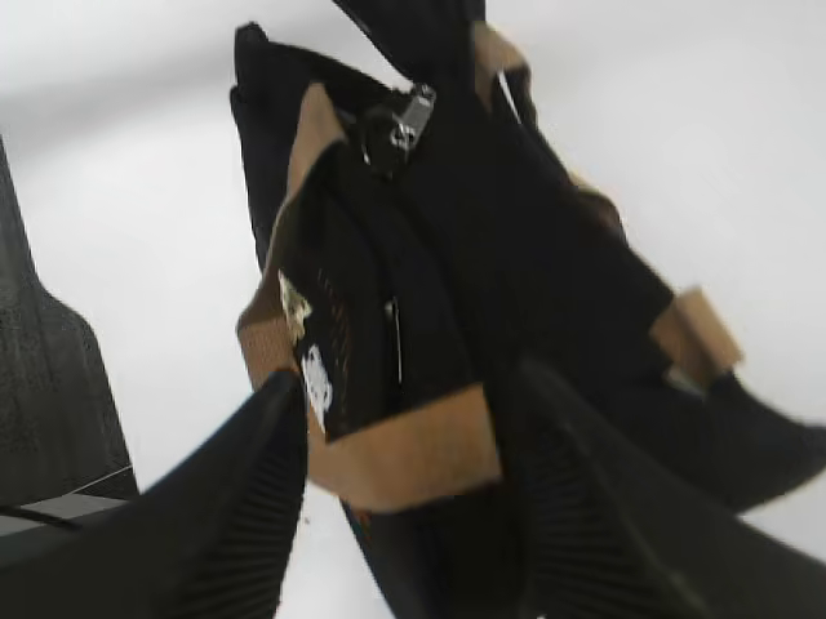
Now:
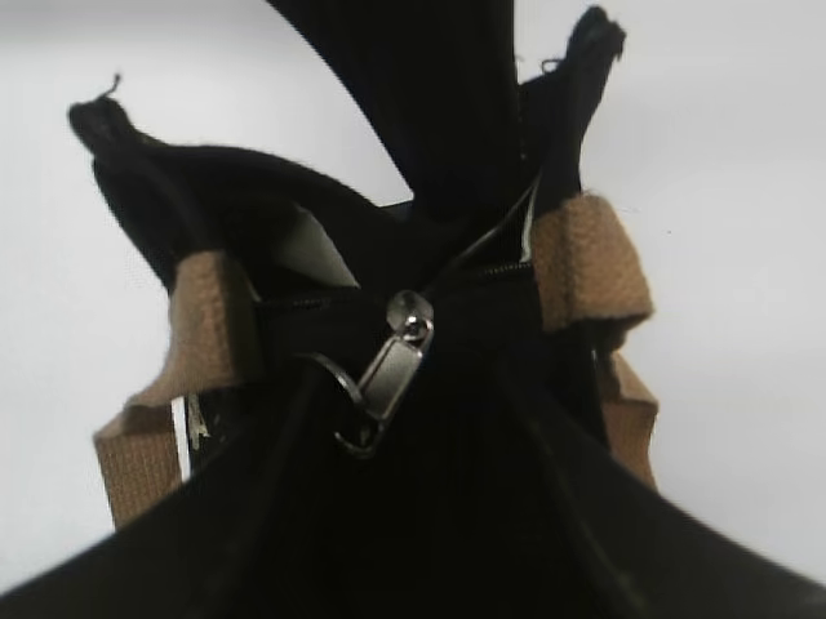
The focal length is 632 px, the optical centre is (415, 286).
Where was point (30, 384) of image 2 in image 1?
[156, 370]
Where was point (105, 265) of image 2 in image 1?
[185, 272]
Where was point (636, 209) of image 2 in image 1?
[574, 109]
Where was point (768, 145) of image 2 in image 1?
[662, 31]
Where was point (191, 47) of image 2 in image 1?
[201, 104]
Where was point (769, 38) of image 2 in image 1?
out of view
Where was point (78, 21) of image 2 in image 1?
[112, 113]
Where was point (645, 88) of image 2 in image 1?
[552, 22]
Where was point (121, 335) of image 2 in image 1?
[213, 317]
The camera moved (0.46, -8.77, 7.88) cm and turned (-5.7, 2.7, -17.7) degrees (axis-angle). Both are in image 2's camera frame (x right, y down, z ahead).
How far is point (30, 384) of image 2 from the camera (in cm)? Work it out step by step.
In image 1: (156, 370)
Lens distortion: small
Corrected for the turn = (156, 370) rotated by (5.7, -2.7, 17.7) degrees = (118, 220)
Disparity in y = 220 - 384 = -164 px
Pixels from centre = 220 - 286 = -66 px
Depth = (focal length × move down - pixels from centre × move ahead) / disparity = (632 × (-8.77) - (-66) × 7.88) / (-164) = (-5542.64 - (-520.08)) / (-164) = -5022.56 / (-164) = 30.6 cm
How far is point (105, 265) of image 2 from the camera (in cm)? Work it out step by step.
In image 1: (185, 272)
Lens distortion: small
Corrected for the turn = (185, 272) rotated by (5.7, -2.7, 17.7) degrees = (173, 133)
Disparity in y = 133 - 265 = -132 px
Pixels from centre = 133 - 286 = -153 px
Depth = (focal length × move down - pixels from centre × move ahead) / disparity = (632 × (-8.77) - (-153) × 7.88) / (-132) = (-5542.64 - (-1205.64)) / (-132) = -4337 / (-132) = 32.9 cm
